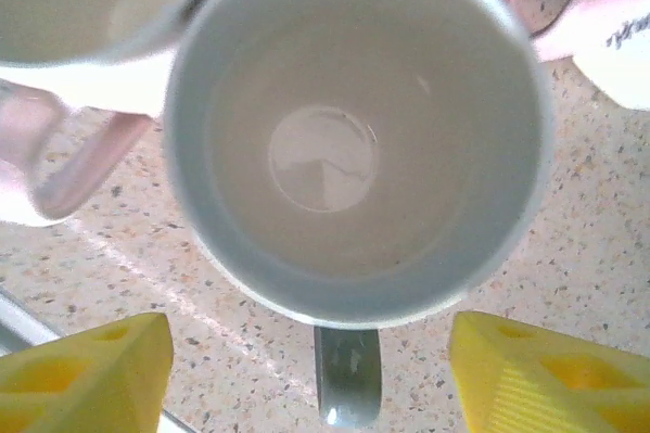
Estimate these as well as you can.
### Turning the image 90 degrees counterclockwise, in which half would the mug @ column 36, row 25 land, bottom or top?
bottom

### Zoomed in at the bottom of this image and scrolling up, which of the pink handle @ column 24, row 123 or the mug @ column 36, row 25 comes into view first?
the pink handle

### If the picture were mirrored top-to-bottom, would the pink handle @ column 24, row 123 then sit nearer the bottom edge than the mug @ column 36, row 25?
no

### Which direction, right or left, would you tug the pink handle @ column 24, row 123 to get it farther from the middle of the image?
left

### If the gripper's shell got scuffed by the mug @ column 36, row 25, which side, right or left in the camera's view, would the scuff least likely be on?
right

### Relative to the pink handle @ column 24, row 123, is a leftward gripper move in the camera view a move toward or away from it?
toward

